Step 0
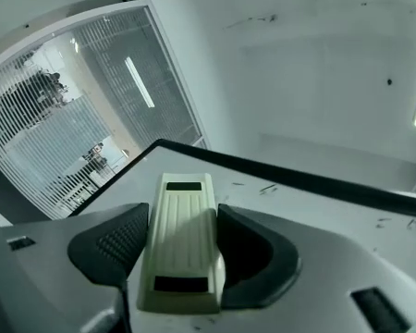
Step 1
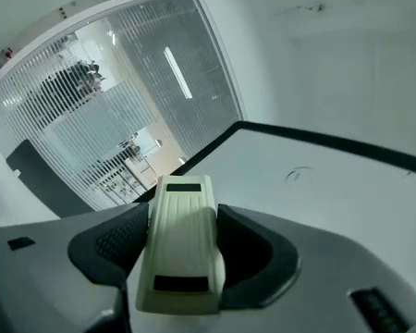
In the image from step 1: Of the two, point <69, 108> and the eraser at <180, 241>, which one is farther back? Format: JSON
{"result": "point <69, 108>"}

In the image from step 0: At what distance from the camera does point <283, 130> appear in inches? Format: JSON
{"result_in": 85.8}

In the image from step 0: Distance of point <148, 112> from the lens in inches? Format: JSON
{"result_in": 35.2}

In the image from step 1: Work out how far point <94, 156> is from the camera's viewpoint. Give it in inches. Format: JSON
{"result_in": 26.7}

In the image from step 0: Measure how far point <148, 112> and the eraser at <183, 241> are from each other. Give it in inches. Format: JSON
{"result_in": 39.5}

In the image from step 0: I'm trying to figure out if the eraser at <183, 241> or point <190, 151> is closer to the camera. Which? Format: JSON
{"result": "eraser at <183, 241>"}

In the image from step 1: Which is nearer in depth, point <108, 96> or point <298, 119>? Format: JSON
{"result": "point <108, 96>"}

